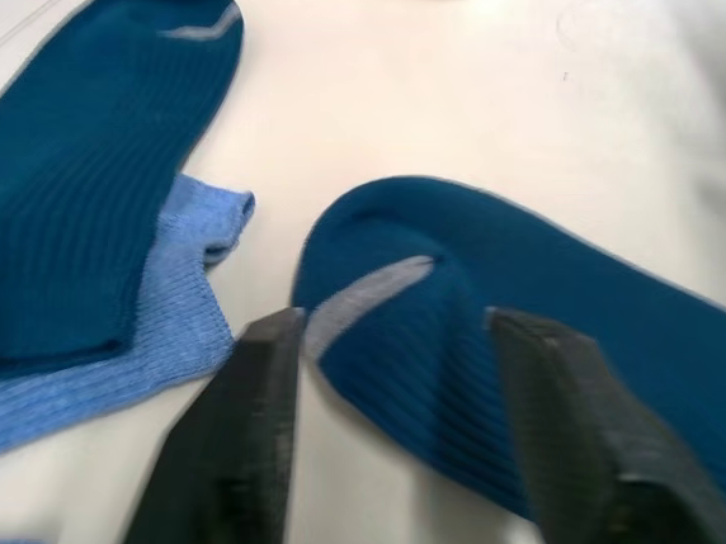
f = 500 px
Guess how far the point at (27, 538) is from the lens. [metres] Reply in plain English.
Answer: The depth of the point at (27, 538) is 0.095 metres.
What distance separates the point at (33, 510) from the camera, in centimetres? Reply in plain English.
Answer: The range from the camera to the point at (33, 510) is 9.8 centimetres.
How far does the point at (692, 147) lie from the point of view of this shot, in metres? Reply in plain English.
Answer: The range from the camera to the point at (692, 147) is 0.191 metres.
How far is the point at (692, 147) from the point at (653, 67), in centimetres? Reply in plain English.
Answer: distance from the point at (692, 147) to the point at (653, 67) is roughly 6.0 centimetres
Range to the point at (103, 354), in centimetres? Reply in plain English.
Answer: In camera coordinates, the point at (103, 354) has a depth of 11.3 centimetres.
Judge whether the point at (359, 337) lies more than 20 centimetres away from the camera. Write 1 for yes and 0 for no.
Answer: 0
